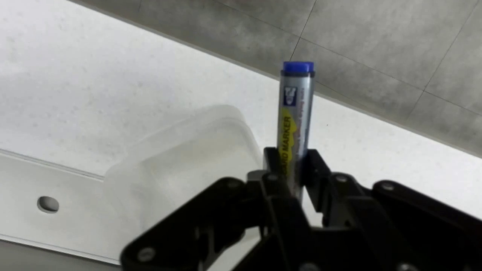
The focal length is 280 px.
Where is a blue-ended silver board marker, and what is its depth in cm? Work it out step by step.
Position in the image: (296, 80)
Endpoints: (278, 129), (308, 131)
Size in the image = √((308 − 278)² + (131 − 129)²) = 30 px
True size ≈ 1.7 cm
Depth = focal length × true size / size in the image = 280 × 1.7 / 30 = 15.9 cm
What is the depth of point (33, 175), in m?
0.260
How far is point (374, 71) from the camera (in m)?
1.175
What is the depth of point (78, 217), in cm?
28.0
